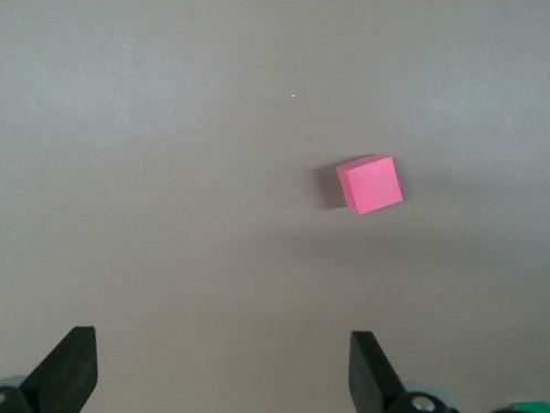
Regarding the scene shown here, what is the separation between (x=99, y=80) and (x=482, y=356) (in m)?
0.683

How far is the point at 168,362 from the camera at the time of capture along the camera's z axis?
639 millimetres

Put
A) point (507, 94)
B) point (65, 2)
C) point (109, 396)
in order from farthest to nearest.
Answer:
point (109, 396), point (507, 94), point (65, 2)

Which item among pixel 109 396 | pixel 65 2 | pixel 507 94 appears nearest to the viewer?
pixel 65 2

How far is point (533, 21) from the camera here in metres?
0.587

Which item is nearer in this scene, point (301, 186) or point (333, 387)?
point (301, 186)

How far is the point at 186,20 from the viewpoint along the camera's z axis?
554mm

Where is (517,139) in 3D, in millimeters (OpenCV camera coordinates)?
(337, -94, 615)

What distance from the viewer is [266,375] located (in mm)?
653

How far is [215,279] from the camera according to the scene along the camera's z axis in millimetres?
621

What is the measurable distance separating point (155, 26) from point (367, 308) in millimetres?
495

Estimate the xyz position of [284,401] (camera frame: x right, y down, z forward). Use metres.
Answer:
(0.014, 0.295, 0.663)

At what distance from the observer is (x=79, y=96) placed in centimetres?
56.1

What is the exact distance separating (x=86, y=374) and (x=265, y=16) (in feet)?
1.713

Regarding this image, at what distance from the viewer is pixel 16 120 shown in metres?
0.560

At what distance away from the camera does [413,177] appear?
24.18 inches

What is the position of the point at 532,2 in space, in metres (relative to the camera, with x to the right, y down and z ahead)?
(0.344, -0.273, 0.583)

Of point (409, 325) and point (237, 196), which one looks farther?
point (409, 325)

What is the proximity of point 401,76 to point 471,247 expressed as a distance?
0.872 ft

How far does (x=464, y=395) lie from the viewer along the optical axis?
2.236 ft

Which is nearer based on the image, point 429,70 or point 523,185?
point 429,70

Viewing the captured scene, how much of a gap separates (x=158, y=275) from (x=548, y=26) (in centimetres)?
63.5

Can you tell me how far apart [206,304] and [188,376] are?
0.386ft
